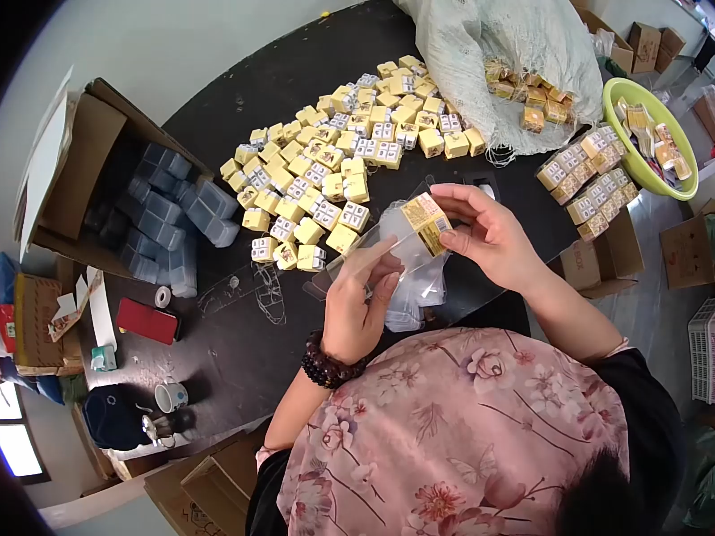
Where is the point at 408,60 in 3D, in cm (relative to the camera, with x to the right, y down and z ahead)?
(10.9, -51.0, 52.0)

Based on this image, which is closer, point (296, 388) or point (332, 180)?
point (296, 388)

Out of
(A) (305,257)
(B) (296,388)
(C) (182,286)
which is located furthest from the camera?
(C) (182,286)

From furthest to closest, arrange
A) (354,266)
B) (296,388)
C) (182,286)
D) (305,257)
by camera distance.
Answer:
(182,286) → (305,257) → (296,388) → (354,266)

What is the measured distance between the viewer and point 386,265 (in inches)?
11.15

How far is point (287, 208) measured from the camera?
515 millimetres

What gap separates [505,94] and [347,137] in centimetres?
38.9

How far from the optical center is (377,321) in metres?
0.275

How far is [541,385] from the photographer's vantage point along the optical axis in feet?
0.593

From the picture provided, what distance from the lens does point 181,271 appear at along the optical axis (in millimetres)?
565

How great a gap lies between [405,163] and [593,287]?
0.765 meters

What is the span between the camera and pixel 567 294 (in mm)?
234

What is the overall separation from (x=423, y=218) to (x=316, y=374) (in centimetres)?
20.4

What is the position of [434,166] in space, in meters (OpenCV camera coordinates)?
(0.156, -0.214, 0.530)

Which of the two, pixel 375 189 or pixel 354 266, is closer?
pixel 354 266

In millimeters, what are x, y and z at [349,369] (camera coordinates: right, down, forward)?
(-10, 110, 284)

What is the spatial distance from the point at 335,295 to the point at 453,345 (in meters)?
0.133

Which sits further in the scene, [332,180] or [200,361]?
[200,361]

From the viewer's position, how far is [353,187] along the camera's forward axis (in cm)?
49.1

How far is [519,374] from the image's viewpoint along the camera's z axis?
0.200m

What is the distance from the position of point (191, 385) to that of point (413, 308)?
1.952ft

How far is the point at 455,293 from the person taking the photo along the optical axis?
1.517ft

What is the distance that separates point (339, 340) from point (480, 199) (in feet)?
0.652
